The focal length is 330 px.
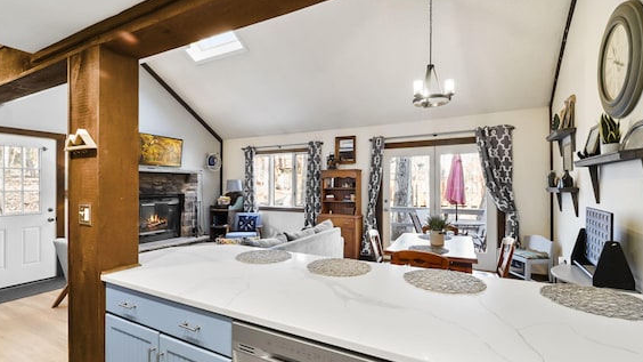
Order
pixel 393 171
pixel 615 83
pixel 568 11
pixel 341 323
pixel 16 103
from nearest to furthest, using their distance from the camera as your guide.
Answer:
pixel 341 323, pixel 615 83, pixel 568 11, pixel 16 103, pixel 393 171

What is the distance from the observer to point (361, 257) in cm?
562

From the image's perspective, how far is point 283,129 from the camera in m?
6.39

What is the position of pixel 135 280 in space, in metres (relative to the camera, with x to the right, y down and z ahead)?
(-0.87, 0.46, 1.51)

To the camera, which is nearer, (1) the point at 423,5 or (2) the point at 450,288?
(2) the point at 450,288

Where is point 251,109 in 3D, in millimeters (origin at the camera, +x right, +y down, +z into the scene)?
(-1273, -1304, 5931)

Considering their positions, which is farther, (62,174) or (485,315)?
(62,174)

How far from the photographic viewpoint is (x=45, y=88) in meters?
2.48

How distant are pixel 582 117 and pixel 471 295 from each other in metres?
2.69

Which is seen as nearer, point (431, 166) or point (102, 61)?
point (102, 61)

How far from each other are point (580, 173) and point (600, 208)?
70cm

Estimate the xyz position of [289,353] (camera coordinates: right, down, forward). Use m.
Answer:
(-0.10, 0.54, 1.02)

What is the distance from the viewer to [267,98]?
5559 mm

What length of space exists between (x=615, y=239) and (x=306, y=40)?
374 cm

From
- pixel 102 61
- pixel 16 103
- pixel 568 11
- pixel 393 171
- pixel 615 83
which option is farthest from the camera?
pixel 393 171

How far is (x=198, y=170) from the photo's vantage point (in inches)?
253

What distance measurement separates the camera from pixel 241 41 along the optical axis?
178 inches

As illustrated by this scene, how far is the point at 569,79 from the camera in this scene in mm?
3432

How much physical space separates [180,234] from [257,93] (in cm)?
306

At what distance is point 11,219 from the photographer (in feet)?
13.3

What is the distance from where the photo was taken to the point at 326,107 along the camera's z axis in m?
5.50

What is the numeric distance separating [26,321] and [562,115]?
230 inches

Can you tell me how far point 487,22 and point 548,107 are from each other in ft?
5.92
